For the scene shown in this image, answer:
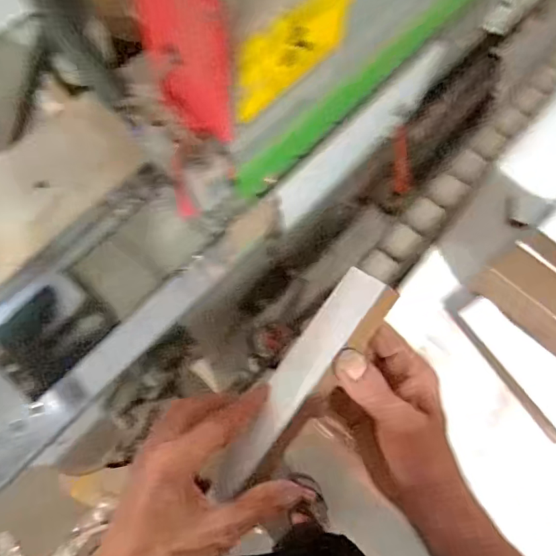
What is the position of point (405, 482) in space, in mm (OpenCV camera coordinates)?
(84, 135, 316)

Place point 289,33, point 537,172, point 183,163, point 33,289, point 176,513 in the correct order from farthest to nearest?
1. point 537,172
2. point 33,289
3. point 183,163
4. point 289,33
5. point 176,513

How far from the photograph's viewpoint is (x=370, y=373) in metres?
0.316

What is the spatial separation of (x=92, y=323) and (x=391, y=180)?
0.472 m

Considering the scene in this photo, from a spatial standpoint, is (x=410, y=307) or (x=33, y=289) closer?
(x=33, y=289)

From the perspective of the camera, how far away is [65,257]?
0.463 m

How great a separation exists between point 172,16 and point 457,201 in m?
0.355

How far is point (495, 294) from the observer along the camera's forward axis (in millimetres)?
603

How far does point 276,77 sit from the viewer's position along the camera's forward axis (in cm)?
36.2

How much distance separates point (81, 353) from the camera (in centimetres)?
43.0

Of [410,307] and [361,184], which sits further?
[361,184]

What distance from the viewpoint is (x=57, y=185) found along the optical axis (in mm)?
469

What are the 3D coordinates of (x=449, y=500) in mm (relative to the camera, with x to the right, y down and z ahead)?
(115, 150, 323)

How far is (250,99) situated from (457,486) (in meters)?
0.304

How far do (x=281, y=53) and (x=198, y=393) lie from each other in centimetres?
37.8

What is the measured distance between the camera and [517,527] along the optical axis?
0.566m

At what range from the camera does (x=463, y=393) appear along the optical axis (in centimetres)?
60.7

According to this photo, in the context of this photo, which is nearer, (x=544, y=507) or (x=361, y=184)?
(x=544, y=507)

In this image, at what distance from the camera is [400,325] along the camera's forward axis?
0.627 m

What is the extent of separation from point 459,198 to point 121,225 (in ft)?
1.175

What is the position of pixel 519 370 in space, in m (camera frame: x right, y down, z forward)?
(0.291, 0.112, 0.592)

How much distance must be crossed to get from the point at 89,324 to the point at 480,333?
454 mm

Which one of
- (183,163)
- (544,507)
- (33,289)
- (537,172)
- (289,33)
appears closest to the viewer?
(289,33)
